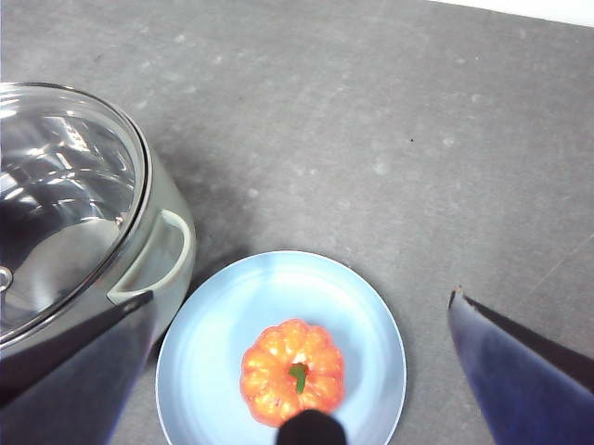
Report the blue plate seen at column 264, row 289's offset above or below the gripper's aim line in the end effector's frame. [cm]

Move 13.0 centimeters down.

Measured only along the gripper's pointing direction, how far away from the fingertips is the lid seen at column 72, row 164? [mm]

About 275 millimeters along the axis.

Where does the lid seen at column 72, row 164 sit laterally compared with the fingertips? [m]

It's 0.218 meters left.

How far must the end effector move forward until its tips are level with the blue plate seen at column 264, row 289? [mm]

About 229 millimeters.

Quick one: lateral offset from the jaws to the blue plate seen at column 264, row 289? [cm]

Looks like 3.7 centimeters left.

